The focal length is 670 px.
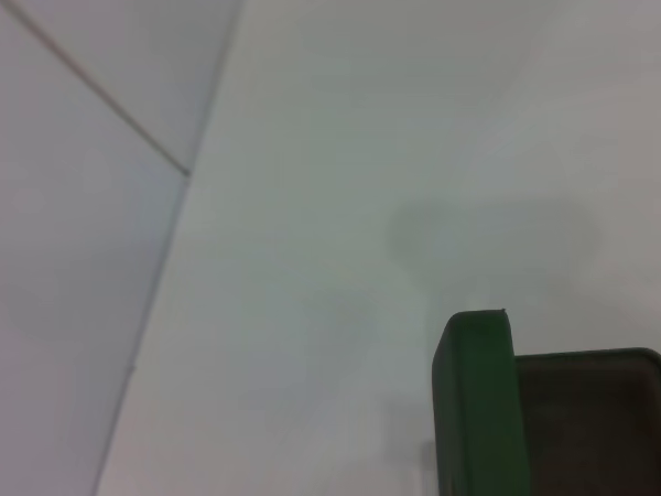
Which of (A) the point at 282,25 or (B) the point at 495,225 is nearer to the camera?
(B) the point at 495,225

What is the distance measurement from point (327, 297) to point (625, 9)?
23.7 centimetres

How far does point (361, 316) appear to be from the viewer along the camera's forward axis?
1.199 feet

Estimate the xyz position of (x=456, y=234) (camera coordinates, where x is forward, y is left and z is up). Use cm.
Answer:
(36.5, -6.9, 0.8)

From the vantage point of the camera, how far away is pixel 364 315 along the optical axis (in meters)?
0.36

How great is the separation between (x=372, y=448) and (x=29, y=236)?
0.21m

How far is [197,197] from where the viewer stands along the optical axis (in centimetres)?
46.6

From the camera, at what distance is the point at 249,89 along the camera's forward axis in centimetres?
49.7

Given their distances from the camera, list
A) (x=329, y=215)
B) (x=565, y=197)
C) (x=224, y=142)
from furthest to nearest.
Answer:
(x=224, y=142) → (x=329, y=215) → (x=565, y=197)

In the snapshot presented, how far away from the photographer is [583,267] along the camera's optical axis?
1.071ft

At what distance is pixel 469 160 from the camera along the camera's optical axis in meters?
0.38

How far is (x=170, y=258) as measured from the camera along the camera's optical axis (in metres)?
0.45

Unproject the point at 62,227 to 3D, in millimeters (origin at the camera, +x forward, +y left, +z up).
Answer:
(380, 151, 12)

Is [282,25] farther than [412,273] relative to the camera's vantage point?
Yes

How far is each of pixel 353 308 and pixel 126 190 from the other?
168mm

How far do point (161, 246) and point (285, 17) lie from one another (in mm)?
207

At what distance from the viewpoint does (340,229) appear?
400 millimetres

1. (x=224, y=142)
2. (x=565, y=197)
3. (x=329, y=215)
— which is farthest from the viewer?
(x=224, y=142)

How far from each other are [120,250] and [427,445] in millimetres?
222

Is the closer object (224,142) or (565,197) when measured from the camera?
(565,197)

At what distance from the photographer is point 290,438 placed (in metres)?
0.35

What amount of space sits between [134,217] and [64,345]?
0.310ft

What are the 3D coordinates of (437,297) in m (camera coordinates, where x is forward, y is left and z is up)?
(0.352, -0.056, -0.026)
